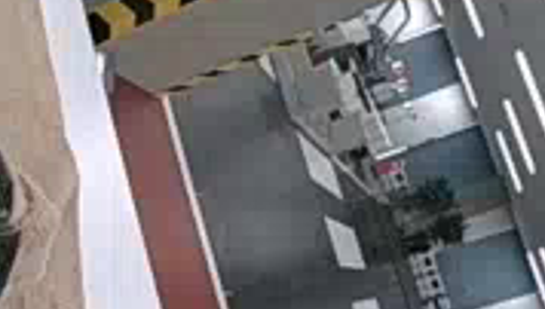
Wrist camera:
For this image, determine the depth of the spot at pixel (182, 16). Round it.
2.6 m
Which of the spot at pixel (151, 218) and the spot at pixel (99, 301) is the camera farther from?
The spot at pixel (151, 218)
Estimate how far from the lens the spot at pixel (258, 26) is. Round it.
2.9 m
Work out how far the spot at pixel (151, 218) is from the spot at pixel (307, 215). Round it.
3.5 m
